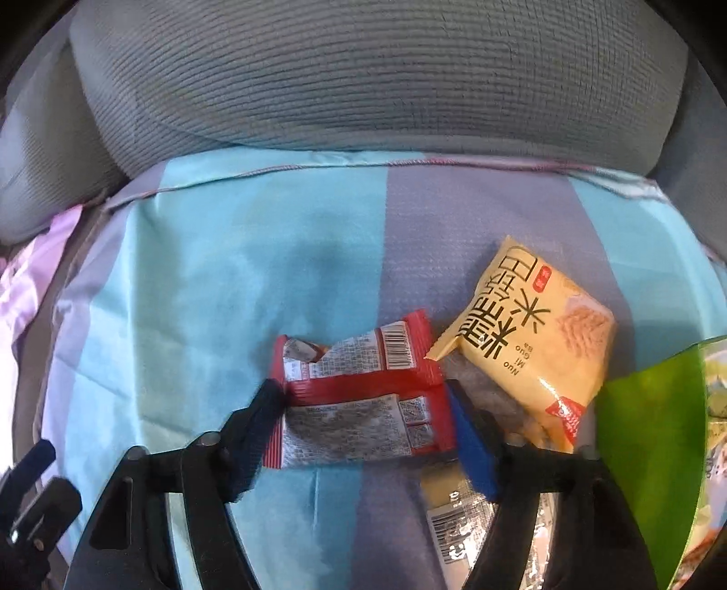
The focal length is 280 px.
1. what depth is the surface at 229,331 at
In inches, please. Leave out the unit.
6
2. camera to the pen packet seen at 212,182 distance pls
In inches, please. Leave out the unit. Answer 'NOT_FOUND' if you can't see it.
NOT_FOUND
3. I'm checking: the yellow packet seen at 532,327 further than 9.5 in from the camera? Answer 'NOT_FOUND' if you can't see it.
no
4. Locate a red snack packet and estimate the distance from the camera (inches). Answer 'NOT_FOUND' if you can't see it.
359,409, 4 in
